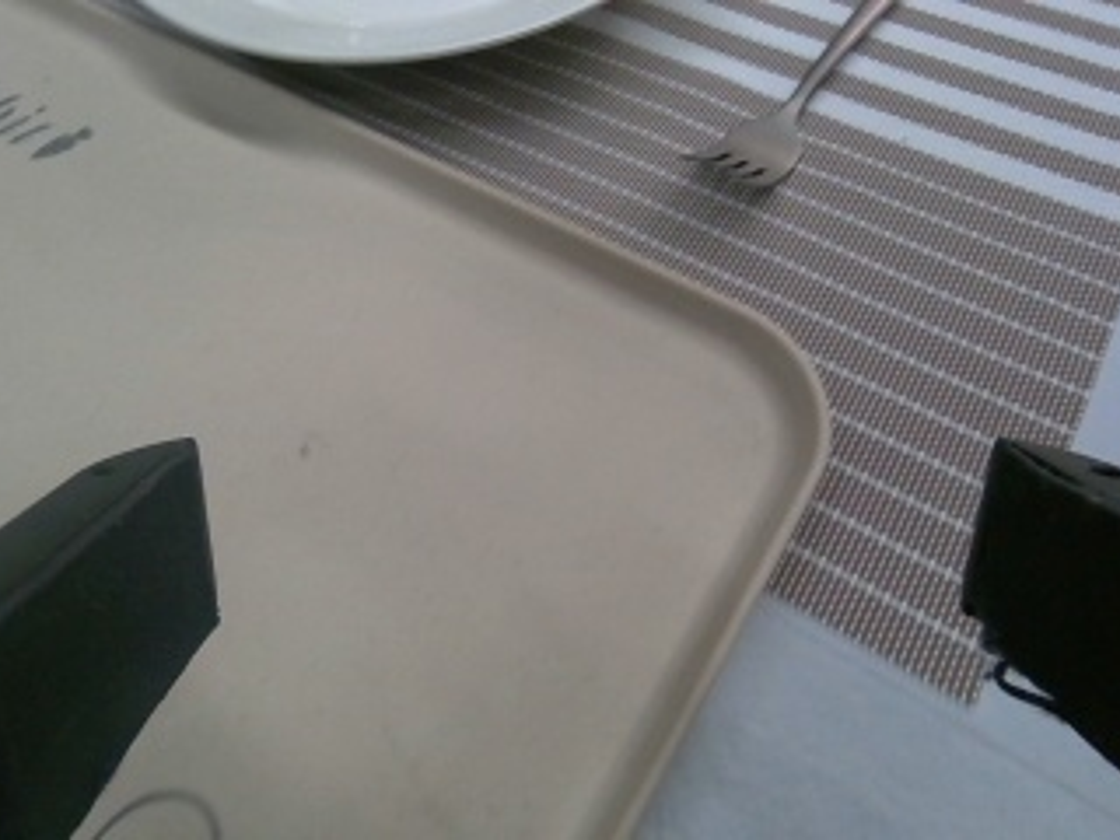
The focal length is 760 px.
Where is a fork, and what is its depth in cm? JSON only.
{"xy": [757, 148], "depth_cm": 23.3}
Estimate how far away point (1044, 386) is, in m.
0.192
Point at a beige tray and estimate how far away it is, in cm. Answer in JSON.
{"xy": [509, 432], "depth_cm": 19.0}
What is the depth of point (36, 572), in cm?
6.1
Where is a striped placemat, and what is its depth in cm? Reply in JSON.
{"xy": [936, 253], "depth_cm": 21.3}
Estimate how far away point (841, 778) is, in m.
0.152
